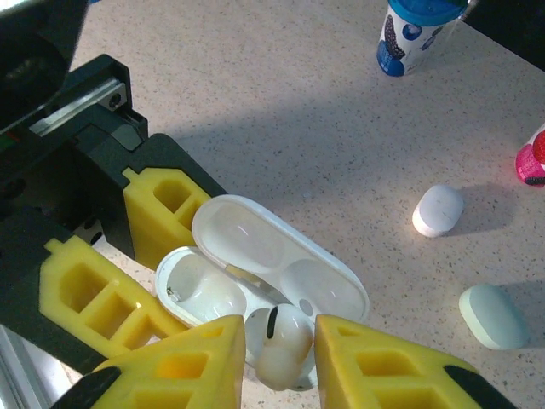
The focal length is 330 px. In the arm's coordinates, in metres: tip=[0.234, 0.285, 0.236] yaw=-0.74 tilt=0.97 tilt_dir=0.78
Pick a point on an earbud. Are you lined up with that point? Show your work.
Earbud: pixel (281, 345)
Going straight down, the gripper lands at: (277, 334)
Error right in the image ~ 0.001 m
Error up in the image ~ -0.003 m
Image right, in the arm's axes = (cos(yaw), sin(yaw)) = (cos(-0.74), sin(-0.74)) = (0.738, -0.674)
Image up, in the arm's axes = (-sin(yaw), cos(yaw)) = (0.674, 0.738)
Move = error right * image right + error up * image up = 0.001 * (0.738, -0.674) + (-0.003) * (0.674, 0.738) = (-0.001, -0.003) m
New position = tip + move = (0.234, 0.285) + (-0.001, -0.003) = (0.233, 0.282) m
Length of the move = sqrt((-0.001)**2 + (-0.003)**2) = 0.003 m
Lined up (within 0.02 m)? 0.003 < 0.02, so yes
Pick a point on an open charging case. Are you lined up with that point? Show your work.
Open charging case: pixel (256, 256)
Going straight down, the gripper lands at: (277, 334)
Error right in the image ~ -0.006 m
Error up in the image ~ 0.020 m
Image right, in the arm's axes = (cos(yaw), sin(yaw)) = (cos(-0.74), sin(-0.74)) = (0.738, -0.674)
Image up, in the arm's axes = (-sin(yaw), cos(yaw)) = (0.674, 0.738)
Move = error right * image right + error up * image up = -0.006 * (0.738, -0.674) + 0.020 * (0.674, 0.738) = (0.009, 0.019) m
New position = tip + move = (0.234, 0.285) + (0.009, 0.019) = (0.243, 0.304) m
Length of the move = sqrt(0.009**2 + 0.019**2) = 0.021 m
Lined up (within 0.02 m)? 0.021 >= 0.02, so no
